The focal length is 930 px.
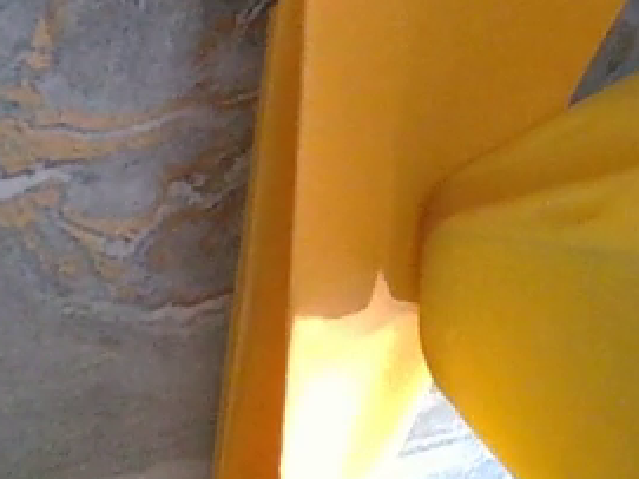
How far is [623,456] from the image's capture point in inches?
2.60

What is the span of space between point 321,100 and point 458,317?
0.022 meters

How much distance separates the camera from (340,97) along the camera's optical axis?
0.077m

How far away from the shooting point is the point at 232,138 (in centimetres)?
7.9

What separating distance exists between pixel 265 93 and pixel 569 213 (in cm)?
2.6

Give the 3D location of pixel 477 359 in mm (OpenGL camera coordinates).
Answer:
(13, -10, -78)

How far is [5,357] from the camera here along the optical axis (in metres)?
0.072

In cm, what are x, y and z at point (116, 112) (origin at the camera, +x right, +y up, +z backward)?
(-1.6, 1.0, -7.2)

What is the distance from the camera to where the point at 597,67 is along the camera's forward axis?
4.07 inches

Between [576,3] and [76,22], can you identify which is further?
[576,3]

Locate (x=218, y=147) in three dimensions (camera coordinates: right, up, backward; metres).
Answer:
(-0.009, 0.008, -0.078)

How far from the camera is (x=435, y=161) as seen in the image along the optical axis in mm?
86

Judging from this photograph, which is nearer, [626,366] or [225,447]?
[626,366]

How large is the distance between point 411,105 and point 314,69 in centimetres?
1.1

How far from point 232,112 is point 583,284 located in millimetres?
32

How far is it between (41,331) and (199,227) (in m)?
0.016

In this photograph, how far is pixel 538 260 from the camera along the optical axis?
2.72 inches

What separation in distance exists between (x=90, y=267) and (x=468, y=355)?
3.2cm

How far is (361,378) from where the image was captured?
0.090 metres

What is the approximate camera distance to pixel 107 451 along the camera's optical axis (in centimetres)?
7.9
